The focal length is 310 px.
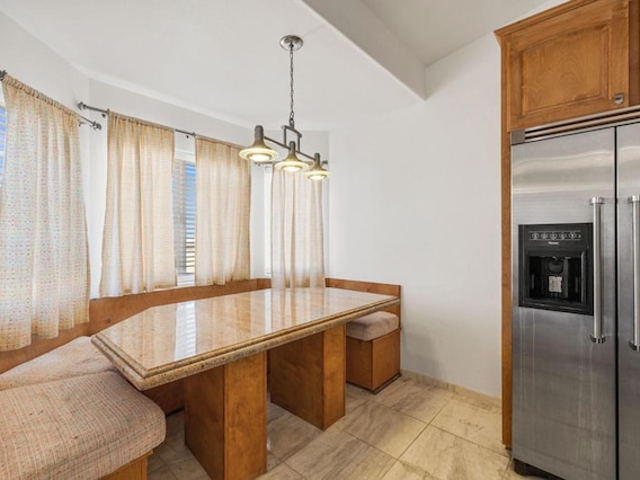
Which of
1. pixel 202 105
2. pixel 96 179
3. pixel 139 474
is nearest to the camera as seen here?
pixel 139 474

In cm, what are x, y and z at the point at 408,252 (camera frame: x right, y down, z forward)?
(82, 12, 293)

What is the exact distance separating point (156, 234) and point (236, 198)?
2.90 ft

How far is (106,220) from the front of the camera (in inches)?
91.0

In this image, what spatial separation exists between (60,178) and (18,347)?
105 cm

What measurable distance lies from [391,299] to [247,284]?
1.63 metres

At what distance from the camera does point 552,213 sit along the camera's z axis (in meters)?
1.61

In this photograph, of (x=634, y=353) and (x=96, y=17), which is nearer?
(x=634, y=353)

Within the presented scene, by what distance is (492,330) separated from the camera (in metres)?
2.45

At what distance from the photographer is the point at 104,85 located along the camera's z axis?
93.3 inches

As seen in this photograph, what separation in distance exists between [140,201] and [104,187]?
281 mm

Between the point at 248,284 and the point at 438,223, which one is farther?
the point at 248,284

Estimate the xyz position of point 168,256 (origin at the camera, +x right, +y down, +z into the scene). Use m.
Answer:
(-1.35, 0.15, 2.65)

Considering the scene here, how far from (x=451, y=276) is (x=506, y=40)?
1.69 m

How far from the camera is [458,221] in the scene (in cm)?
262

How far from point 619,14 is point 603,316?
140 centimetres

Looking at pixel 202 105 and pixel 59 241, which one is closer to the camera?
pixel 59 241

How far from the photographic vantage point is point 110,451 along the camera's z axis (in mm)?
1104

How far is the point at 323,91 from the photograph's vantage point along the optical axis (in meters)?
2.61

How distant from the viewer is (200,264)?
2.89 meters

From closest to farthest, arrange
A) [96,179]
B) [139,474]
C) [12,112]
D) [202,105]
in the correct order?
[139,474] → [12,112] → [96,179] → [202,105]

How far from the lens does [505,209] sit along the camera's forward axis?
1.82 meters

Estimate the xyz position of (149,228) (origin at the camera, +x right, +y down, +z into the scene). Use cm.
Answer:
(-145, -10, 252)
